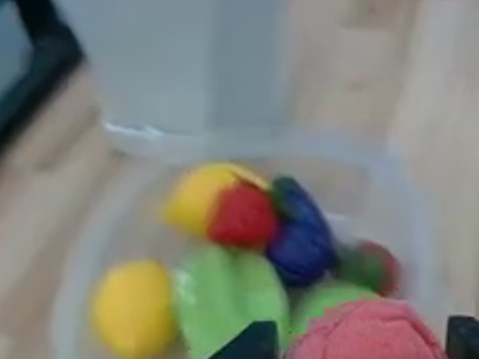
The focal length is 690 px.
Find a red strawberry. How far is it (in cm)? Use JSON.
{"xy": [243, 222], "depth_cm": 32.4}
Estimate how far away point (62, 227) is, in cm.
41.2
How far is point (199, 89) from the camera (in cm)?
39.2
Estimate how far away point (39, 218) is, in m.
0.419
